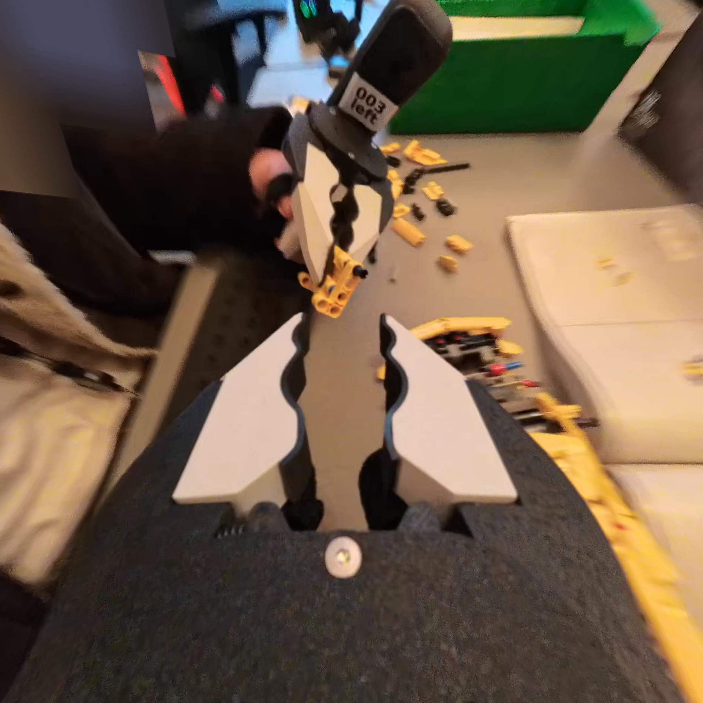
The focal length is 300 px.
Input: Please verify whether the lens is less than 28 millimetres from point (626, 649).
Output: No
Input: I need the actual distance from point (676, 39) to point (626, 649), not the on-screen one. Answer in mm.
Output: 861
Input: How far back from the lens is point (596, 536) in mm?
Output: 57
